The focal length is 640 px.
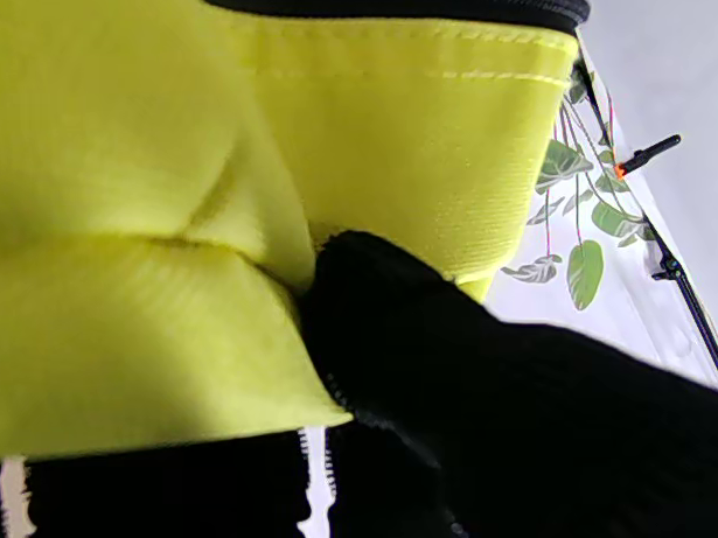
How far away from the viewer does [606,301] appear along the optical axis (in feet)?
3.150

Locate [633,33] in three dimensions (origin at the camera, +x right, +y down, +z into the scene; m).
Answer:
(0.384, -0.334, 0.964)

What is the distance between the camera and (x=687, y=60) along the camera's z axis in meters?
0.943

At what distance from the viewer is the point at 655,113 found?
3.233 feet

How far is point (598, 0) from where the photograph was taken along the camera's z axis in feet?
3.187

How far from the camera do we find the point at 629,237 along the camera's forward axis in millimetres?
1005

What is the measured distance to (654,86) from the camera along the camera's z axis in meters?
0.973

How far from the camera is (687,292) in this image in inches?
41.23

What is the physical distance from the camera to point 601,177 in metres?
0.978

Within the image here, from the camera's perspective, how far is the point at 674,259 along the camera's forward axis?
3.410ft
